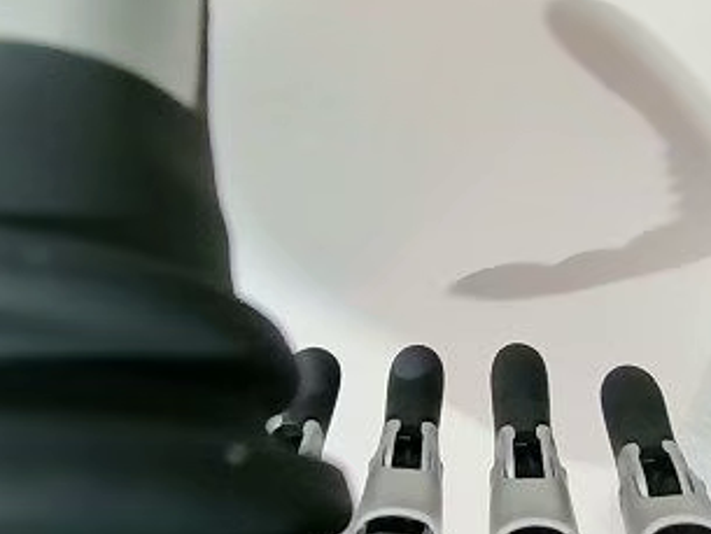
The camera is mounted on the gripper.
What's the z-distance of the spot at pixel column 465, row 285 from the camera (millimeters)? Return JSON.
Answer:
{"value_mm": 251}
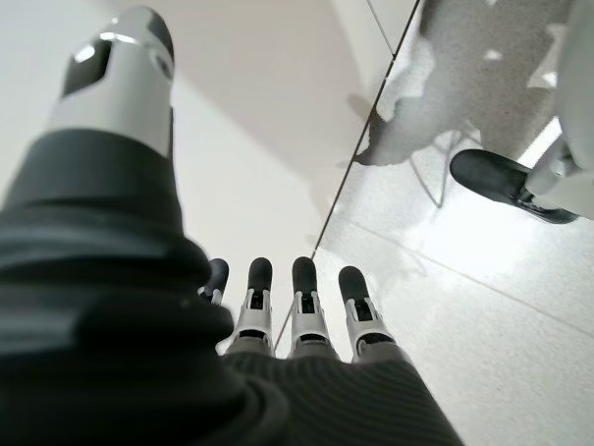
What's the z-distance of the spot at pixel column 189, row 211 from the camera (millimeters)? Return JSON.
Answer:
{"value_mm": 257}
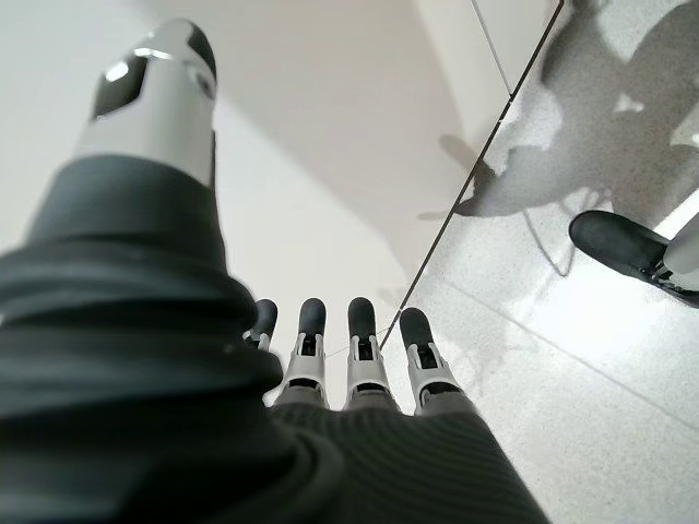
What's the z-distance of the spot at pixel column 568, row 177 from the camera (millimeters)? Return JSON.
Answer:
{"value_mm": 554}
